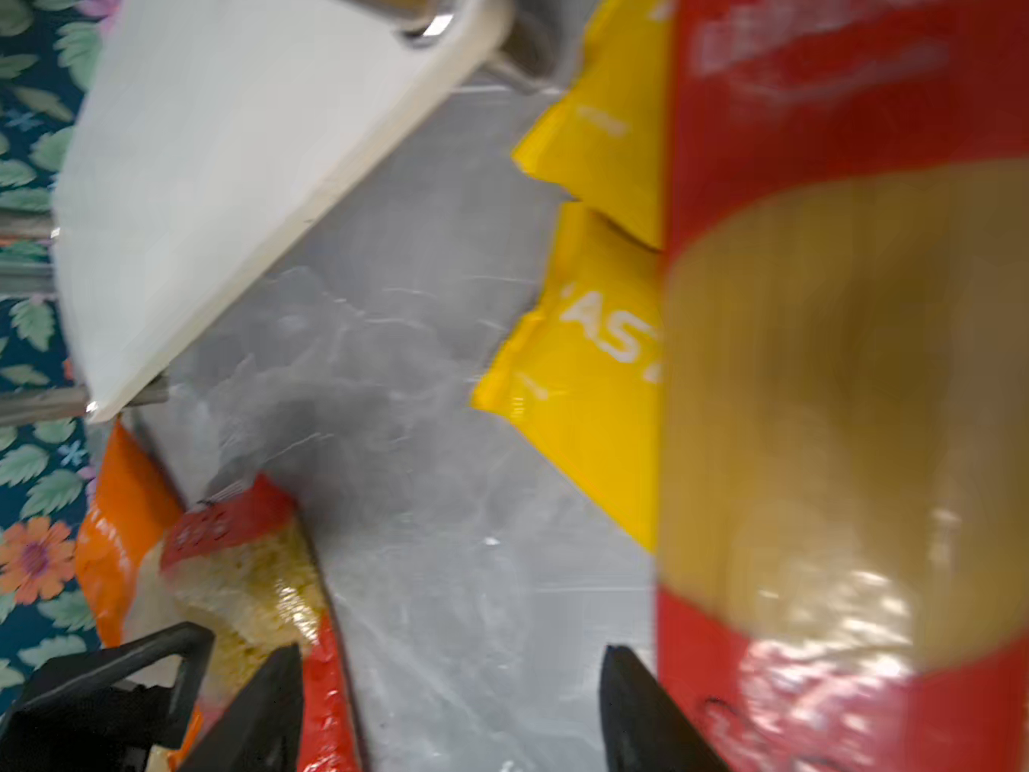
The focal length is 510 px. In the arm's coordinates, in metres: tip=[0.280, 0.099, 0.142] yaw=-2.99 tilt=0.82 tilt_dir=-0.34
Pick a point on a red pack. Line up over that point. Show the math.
Red pack: pixel (870, 382)
Where the gripper would land: (653, 514)
Gap right in the image ≈ 0.053 m
Gap up in the image ≈ 0.047 m
Image right, in the arm's axes = (cos(yaw), sin(yaw)) = (cos(-2.99), sin(-2.99)) = (-0.989, -0.151)
Image up, in the arm's axes = (-sin(yaw), cos(yaw)) = (0.151, -0.989)
Move = gap right × image right + gap up × image up = 0.053 × (-0.989, -0.151) + 0.047 × (0.151, -0.989) = (-0.045, -0.054) m
New position = tip + move = (0.280, 0.099) + (-0.045, -0.054) = (0.235, 0.045) m
Distance to move = √((-0.045)² + (-0.054)²) = 0.070 m
Lined up before moving (within 0.02 m)? 0.070 ≥ 0.02, so no
